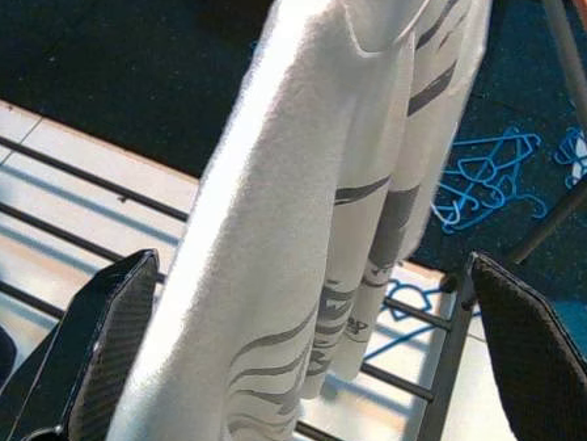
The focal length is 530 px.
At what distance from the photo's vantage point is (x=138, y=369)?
0.240 feet

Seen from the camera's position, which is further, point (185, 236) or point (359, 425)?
point (359, 425)

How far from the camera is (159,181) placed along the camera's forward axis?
938 millimetres

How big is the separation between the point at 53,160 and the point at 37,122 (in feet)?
0.354

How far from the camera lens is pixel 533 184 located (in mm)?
1009

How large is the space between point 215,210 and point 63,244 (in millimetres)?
864

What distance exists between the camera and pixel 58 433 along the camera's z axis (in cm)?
6.5

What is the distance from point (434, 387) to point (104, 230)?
0.586 m

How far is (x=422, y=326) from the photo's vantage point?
869 millimetres

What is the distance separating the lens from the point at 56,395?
0.068m

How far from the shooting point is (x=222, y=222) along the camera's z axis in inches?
3.09

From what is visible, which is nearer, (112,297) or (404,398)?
(112,297)

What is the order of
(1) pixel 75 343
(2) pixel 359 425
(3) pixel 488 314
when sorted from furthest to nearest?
(2) pixel 359 425, (3) pixel 488 314, (1) pixel 75 343

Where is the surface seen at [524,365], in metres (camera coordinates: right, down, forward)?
(0.038, 0.024, 0.089)

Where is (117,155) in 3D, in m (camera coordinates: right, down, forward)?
(-0.325, -0.120, 0.955)

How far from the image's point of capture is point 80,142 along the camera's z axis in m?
0.962

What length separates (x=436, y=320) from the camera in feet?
2.828

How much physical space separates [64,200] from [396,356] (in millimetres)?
615

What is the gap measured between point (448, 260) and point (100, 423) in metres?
0.894

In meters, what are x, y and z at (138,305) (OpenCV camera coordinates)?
(-0.027, 0.015, 0.090)

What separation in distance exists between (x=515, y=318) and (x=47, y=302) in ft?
2.729

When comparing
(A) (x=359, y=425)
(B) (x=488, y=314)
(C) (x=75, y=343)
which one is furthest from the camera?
(A) (x=359, y=425)

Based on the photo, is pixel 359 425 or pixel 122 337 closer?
pixel 122 337
